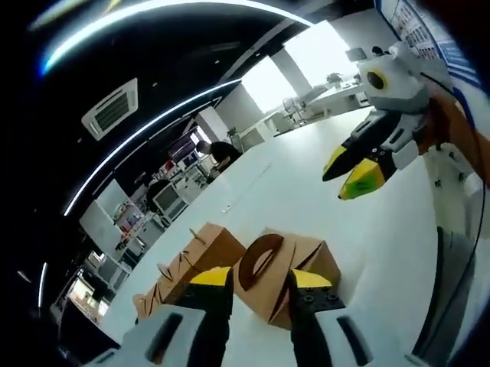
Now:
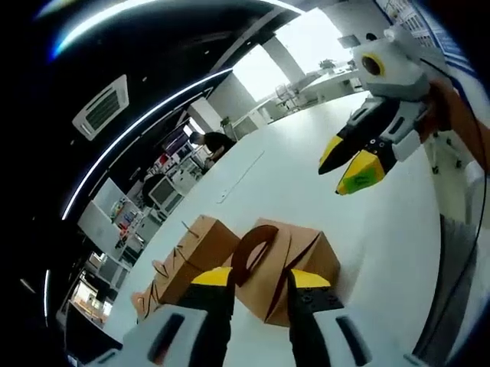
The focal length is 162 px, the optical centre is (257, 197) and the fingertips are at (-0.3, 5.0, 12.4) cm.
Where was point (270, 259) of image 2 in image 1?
[275, 265]
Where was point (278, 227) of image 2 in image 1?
[283, 236]
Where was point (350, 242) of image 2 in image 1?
[351, 251]
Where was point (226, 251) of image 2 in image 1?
[232, 258]
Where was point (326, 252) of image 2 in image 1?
[328, 260]
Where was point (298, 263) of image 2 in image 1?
[302, 268]
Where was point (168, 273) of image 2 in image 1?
[172, 276]
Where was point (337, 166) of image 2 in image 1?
[340, 174]
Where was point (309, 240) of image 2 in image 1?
[312, 248]
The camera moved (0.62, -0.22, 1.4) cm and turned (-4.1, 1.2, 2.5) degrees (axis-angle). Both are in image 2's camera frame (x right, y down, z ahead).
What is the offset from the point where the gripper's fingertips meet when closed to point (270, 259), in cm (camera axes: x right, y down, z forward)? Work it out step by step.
Match in image 1: (275, 265)
Lens distortion: small
Without the rotation = (275, 265) rotated by (4.1, -1.2, -2.5) degrees = (274, 251)
Shift in y = 251 - 259 = -8 px, too small to triangulate
Estimated depth ≈ 14.6 cm
Right of the camera ≈ 1.3 cm
Down from the camera ≈ 5.9 cm
Offset = (right, down, depth) - fingertips = (1.3, 5.9, 14.6) - (-0.3, 5.0, 12.4) = (1.6, 0.9, 2.2) cm
Between the fingers? no
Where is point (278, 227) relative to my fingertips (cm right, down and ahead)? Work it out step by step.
Match in image 1: (283, 236)
Lens distortion: small
Without the rotation = (283, 236) rotated by (4.1, -1.2, -2.5) degrees = (281, 223)
Shift in y = 223 - 227 = -4 px, too small to triangulate
Estimated depth ≈ 17.3 cm
Right of the camera = (x - centre x) · depth / focal length = (278 - 257) · 17.3 / 162 = 2.2 cm
Down from the camera = (y - centre y) · depth / focal length = (227 - 197) · 17.3 / 162 = 3.2 cm
Offset = (right, down, depth) - fingertips = (2.2, 3.2, 17.3) - (-0.3, 5.0, 12.4) = (2.5, -1.8, 4.9) cm
Between the fingers? no
